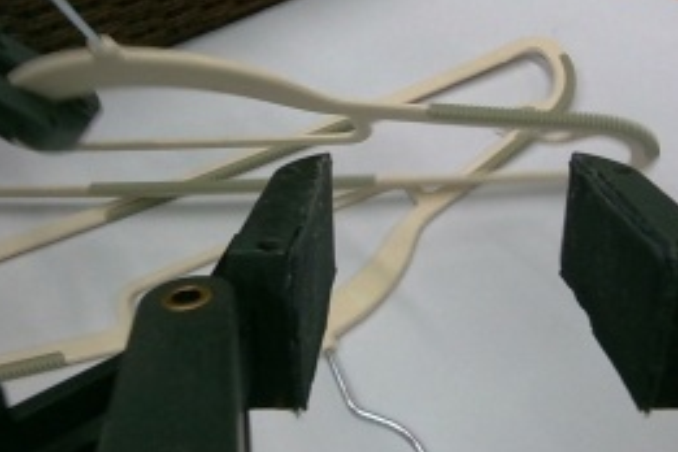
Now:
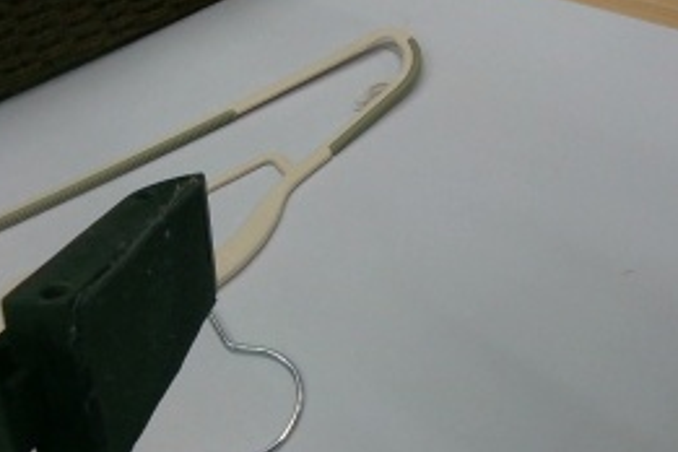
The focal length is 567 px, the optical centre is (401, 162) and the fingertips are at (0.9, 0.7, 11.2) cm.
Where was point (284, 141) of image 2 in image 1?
[418, 161]
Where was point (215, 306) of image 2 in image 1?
[338, 354]
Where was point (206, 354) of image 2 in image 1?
[327, 413]
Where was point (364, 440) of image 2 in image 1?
out of view
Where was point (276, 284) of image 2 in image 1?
[405, 340]
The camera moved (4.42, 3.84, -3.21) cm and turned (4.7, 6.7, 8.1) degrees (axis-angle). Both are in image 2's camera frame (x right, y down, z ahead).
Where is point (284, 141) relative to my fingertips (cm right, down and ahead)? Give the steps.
Match in image 1: (418, 161)
Lens distortion: small
With the camera's turn undone = (418, 161) rotated by (-4.7, -6.7, -8.1) degrees = (355, 210)
Shift in x = 355 - 284 = 71 px
Pixels from centre = 355 - 401 = -46 px
Depth = (focal length * move right - pixels from centre * move ahead) / shift = (567 * 4.42 - (-46) * (-3.21)) / 71 = (2506.14 - 147.66) / 71 = 2358.48 / 71 = 33.2 cm
Right of the camera = (x - centre x) * depth / focal length = (284 - 401) * 33.2 / 567 = -6.9 cm
Down from the camera = (y - centre y) * depth / focal length = (141 - 162) * 33.2 / 567 = -1.2 cm
From the fingertips = (right, down, depth) - fingertips = (-6.9, -1.2, 33.2) - (0.9, 0.7, 11.2) = (-7.8, -1.9, 22.0) cm
Between the fingers? no
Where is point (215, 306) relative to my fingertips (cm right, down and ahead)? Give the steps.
Match in image 1: (338, 354)
Lens distortion: small
With the camera's turn undone = (338, 354) rotated by (-4.7, -6.7, -8.1) degrees = (299, 424)
Shift in y = 424 - 306 = 118 px
Pixels from centre = 424 - 162 = 262 px
Depth = (focal length * move down - pixels from centre * move ahead) / shift = (567 * 3.84 - 262 * (-3.21)) / 118 = (2177.28 - (-841.02)) / 118 = 3018.3 / 118 = 25.6 cm
Right of the camera = (x - centre x) * depth / focal length = (215 - 401) * 25.6 / 567 = -8.4 cm
Down from the camera = (y - centre y) * depth / focal length = (306 - 162) * 25.6 / 567 = 6.5 cm
From the fingertips = (right, down, depth) - fingertips = (-8.4, 6.5, 25.6) - (0.9, 0.7, 11.2) = (-9.3, 5.8, 14.4) cm
Between the fingers? no
